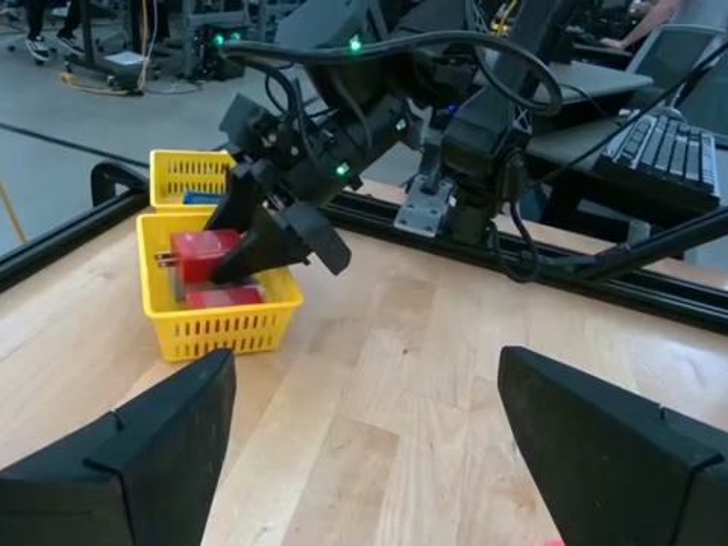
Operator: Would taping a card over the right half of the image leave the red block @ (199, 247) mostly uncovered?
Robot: yes
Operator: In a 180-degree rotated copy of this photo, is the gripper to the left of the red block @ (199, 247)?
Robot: yes
